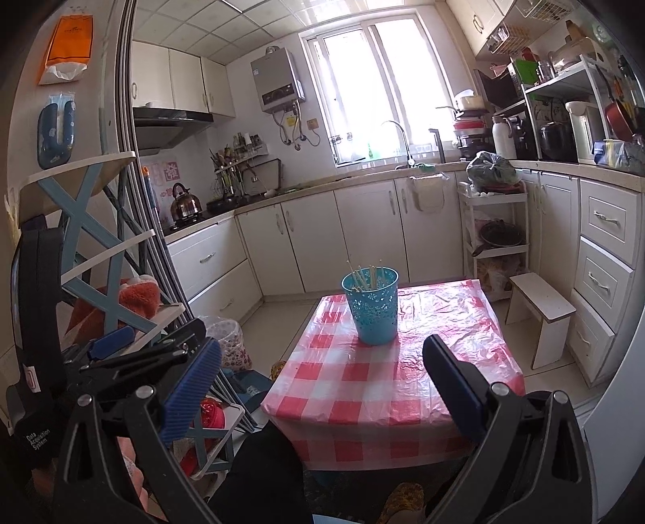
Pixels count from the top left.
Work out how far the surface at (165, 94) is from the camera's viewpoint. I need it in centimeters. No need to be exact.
113 cm
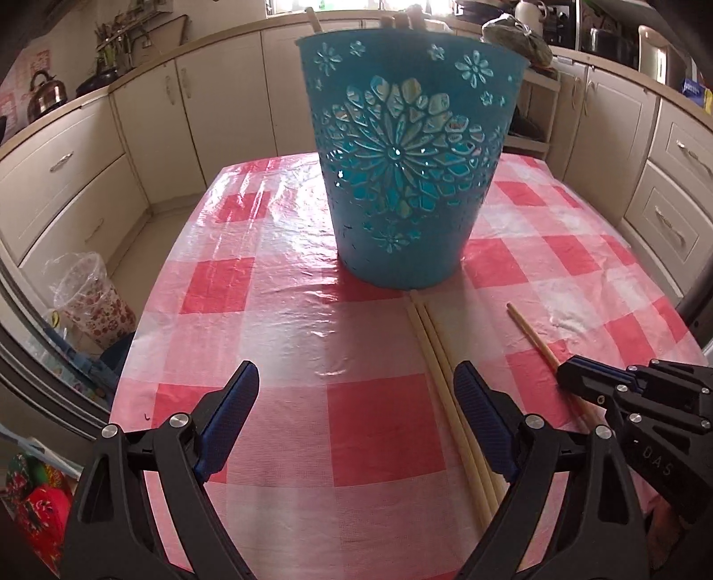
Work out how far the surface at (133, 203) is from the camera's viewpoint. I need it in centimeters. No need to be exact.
96 cm
